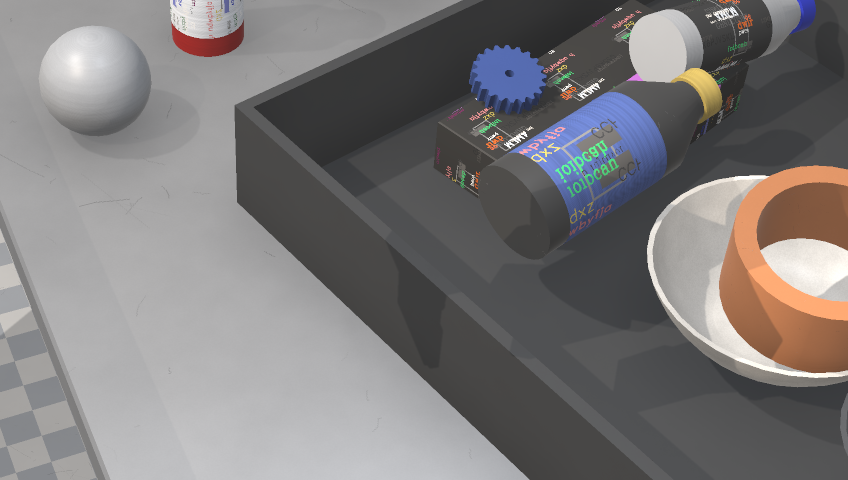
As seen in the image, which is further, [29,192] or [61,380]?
[29,192]

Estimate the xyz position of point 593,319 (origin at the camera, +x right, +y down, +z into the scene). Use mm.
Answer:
(95, 45, 872)

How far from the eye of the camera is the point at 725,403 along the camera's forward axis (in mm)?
834

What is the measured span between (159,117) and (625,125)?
305 mm

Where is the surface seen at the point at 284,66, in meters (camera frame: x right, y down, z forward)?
(-0.091, -0.114, 1.019)

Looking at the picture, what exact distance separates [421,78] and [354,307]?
173 millimetres

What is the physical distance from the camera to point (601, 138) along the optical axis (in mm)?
838

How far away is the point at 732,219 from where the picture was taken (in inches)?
35.24

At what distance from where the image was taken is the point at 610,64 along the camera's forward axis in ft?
3.201

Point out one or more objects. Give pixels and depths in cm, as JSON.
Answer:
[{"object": "gear", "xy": [507, 79], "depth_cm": 93.5}, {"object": "bottle", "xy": [713, 35], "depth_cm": 92.6}]

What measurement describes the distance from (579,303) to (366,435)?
153 millimetres

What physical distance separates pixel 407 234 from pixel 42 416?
1120mm

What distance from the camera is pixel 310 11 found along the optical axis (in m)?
1.063

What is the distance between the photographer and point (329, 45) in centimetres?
103.8

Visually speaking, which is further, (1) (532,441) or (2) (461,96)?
(2) (461,96)

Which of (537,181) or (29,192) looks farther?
(29,192)

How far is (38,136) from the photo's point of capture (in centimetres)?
95.5

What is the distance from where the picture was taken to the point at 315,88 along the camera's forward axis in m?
0.899
